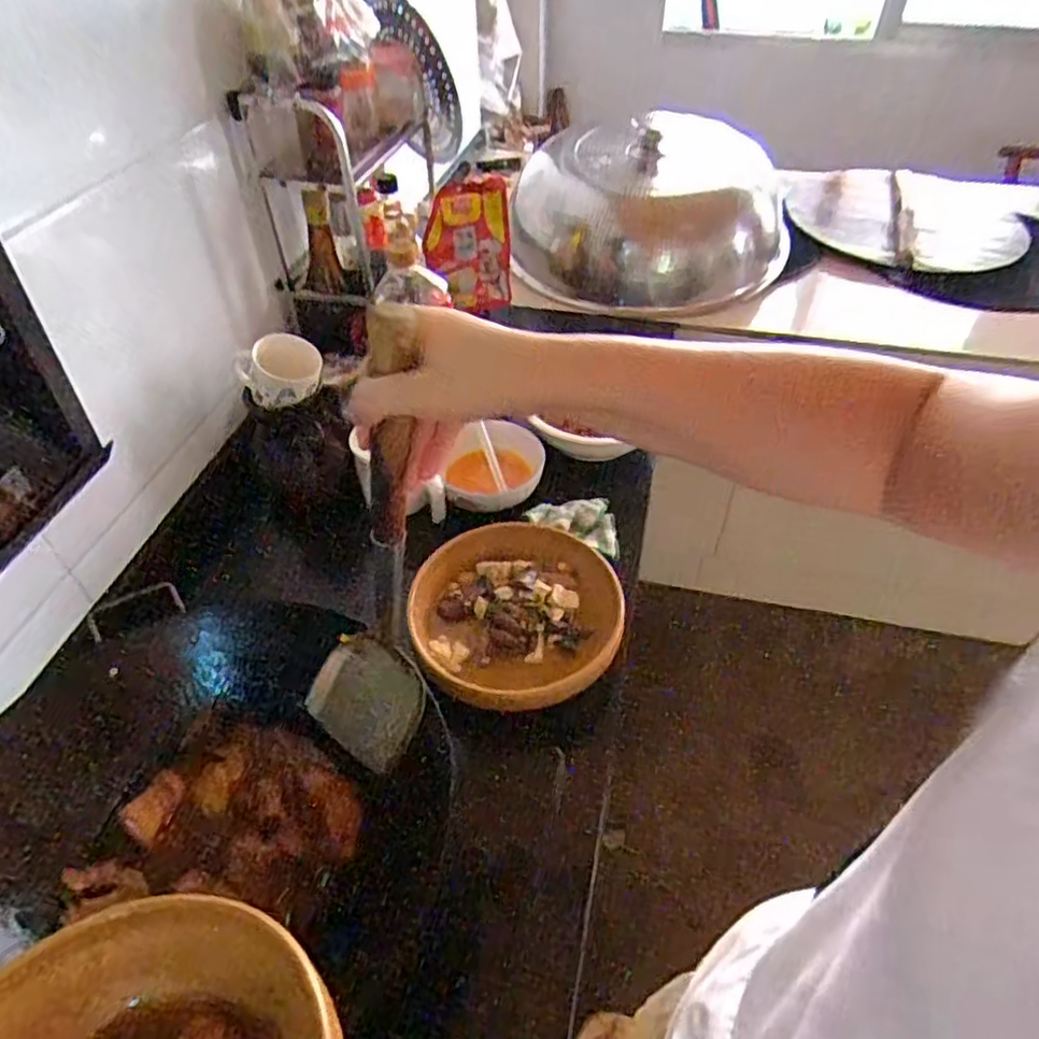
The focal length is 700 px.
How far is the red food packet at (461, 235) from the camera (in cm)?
117.1
